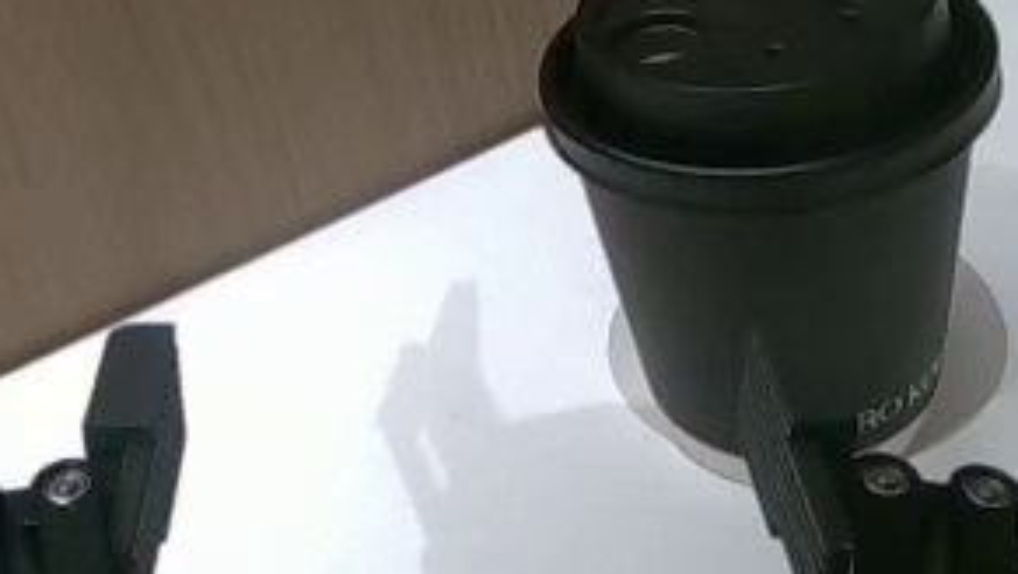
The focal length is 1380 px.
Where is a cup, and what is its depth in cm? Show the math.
Position in the image: (771, 92)
Endpoints: (605, 256), (995, 100)
Span in pixels = sqrt((995 - 605)^2 + (256 - 100)^2) = 420 px
True span: about 8.0 cm
Depth = focal length * true span / span in pixels = 1380 * 8.0 / 420 = 26.3 cm
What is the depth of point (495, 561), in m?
0.304
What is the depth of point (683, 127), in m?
0.251
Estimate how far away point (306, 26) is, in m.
0.404
